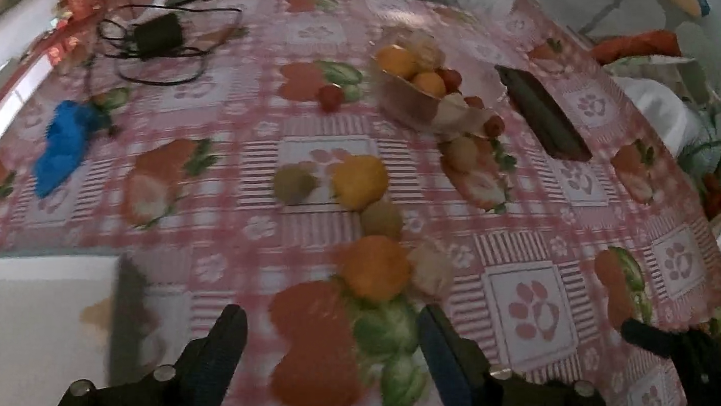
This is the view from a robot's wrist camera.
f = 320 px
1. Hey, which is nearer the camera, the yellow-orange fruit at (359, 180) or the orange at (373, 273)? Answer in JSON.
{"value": "orange"}
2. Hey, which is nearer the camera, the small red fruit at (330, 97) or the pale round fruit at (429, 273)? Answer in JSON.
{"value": "pale round fruit"}
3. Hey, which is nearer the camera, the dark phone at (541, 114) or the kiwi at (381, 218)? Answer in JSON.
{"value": "kiwi"}
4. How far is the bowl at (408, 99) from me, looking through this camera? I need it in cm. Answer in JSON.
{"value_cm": 21.8}
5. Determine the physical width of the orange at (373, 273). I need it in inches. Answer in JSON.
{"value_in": 1.4}
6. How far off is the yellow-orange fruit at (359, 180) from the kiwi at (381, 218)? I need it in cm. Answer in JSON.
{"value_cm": 2.5}
